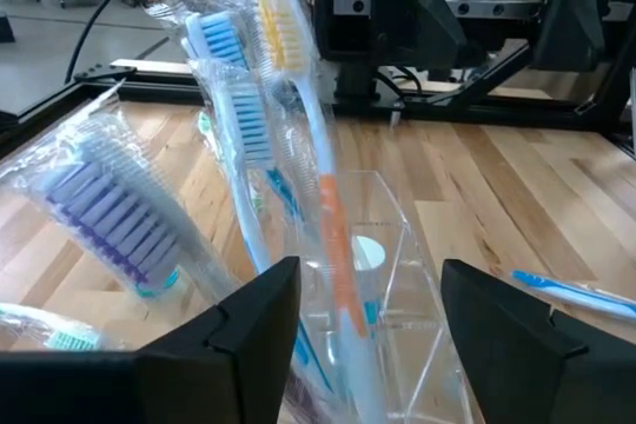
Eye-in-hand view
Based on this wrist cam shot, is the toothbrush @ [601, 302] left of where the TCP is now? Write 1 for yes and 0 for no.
0
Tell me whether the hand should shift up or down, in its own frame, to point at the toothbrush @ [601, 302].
down
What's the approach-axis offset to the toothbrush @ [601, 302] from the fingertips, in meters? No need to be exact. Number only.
0.14
